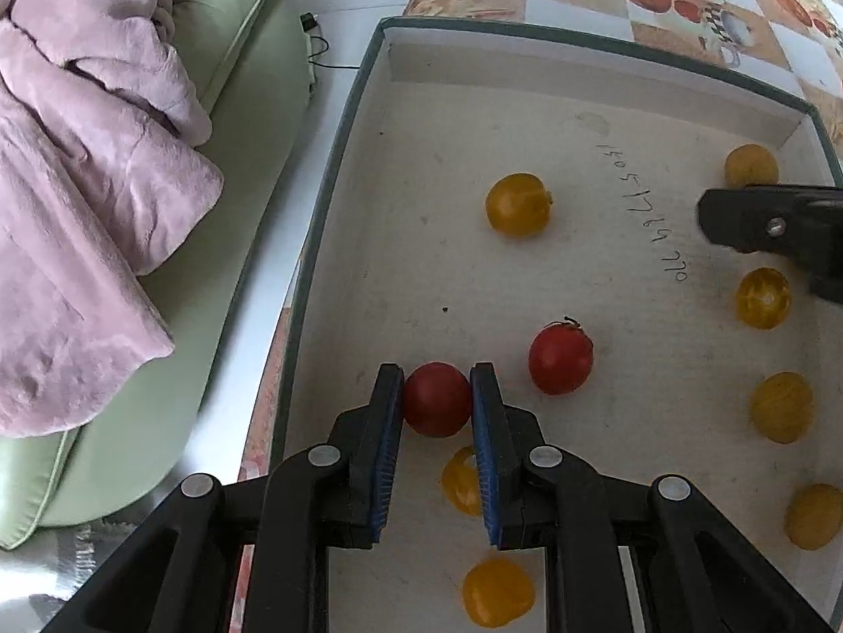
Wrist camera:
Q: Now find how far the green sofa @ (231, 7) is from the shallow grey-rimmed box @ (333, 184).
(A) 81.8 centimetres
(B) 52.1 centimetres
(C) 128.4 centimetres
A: B
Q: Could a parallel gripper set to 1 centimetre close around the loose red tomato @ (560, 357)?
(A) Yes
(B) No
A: B
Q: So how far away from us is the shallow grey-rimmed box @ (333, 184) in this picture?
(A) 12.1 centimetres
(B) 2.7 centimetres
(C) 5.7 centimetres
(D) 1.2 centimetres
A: A
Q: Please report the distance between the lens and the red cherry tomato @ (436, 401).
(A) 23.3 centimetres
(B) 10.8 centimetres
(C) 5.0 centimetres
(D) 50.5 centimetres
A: B
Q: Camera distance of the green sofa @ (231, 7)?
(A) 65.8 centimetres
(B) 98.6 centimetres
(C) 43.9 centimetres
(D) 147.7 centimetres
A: C
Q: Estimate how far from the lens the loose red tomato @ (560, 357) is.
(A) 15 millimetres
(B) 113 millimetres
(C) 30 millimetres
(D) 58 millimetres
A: B
